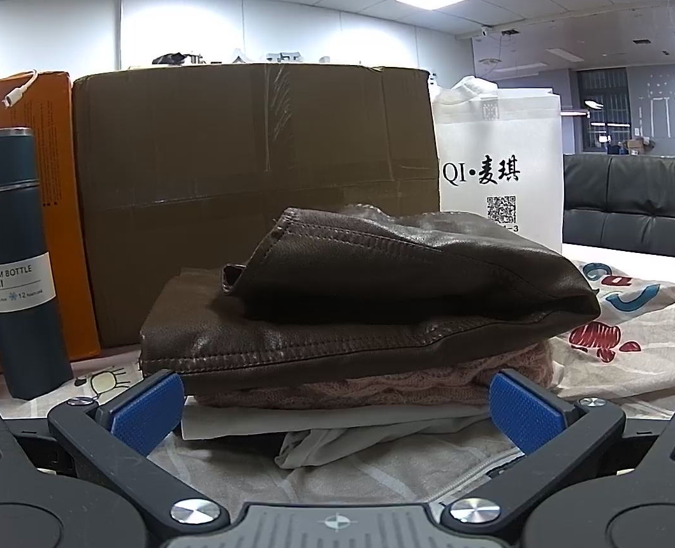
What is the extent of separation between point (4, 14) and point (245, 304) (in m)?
4.273

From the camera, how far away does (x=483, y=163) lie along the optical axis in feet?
2.078

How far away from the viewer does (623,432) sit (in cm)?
7.9

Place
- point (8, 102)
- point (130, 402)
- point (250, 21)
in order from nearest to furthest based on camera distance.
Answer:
point (130, 402) → point (8, 102) → point (250, 21)

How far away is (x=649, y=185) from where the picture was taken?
130.6 cm

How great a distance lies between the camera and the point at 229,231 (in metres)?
0.477

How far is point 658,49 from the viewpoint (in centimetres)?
434.9

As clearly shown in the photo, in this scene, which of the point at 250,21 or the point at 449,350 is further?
the point at 250,21

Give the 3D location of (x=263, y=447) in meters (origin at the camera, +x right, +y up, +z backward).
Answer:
(-0.042, -0.099, -0.256)

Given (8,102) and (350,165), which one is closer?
(8,102)

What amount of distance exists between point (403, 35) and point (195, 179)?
5.131 metres

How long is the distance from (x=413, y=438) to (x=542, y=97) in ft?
1.724

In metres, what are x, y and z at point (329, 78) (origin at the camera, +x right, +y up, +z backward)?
(-0.008, 0.218, -0.496)

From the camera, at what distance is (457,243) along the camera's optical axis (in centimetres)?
24.0

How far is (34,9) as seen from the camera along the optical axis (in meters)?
2.891

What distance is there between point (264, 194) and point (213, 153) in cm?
6.9

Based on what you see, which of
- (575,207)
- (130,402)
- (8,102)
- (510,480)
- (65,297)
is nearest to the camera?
(510,480)

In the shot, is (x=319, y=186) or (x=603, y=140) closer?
(x=319, y=186)

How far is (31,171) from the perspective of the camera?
1.038 feet

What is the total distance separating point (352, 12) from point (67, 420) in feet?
16.956

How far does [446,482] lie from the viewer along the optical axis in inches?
8.37

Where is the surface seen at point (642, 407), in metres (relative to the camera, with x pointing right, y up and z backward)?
(0.188, -0.084, -0.241)

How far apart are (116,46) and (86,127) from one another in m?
3.810
